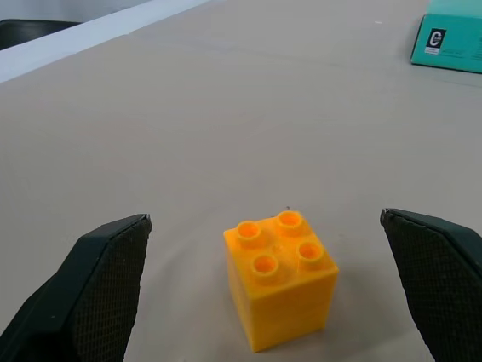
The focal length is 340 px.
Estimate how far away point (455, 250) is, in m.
0.069
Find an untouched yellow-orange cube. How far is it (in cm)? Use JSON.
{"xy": [283, 272], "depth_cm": 10.5}
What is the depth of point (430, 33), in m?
0.278
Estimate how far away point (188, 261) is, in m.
0.144
